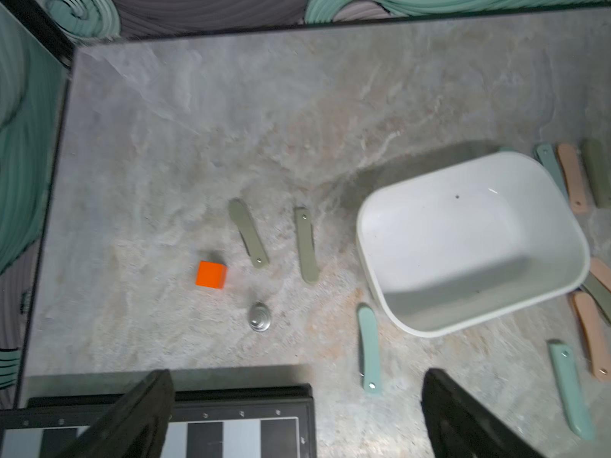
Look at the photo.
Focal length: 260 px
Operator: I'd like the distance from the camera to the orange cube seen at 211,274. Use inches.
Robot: 12.4 in.
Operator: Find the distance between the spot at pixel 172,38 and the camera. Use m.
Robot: 0.437 m.
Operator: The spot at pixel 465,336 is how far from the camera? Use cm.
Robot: 33.7 cm.
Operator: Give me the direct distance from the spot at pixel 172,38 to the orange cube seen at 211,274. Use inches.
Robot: 15.6 in.
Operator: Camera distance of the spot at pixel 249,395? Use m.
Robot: 0.289 m.
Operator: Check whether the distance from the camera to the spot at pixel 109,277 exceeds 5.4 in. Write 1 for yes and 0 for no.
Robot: 1
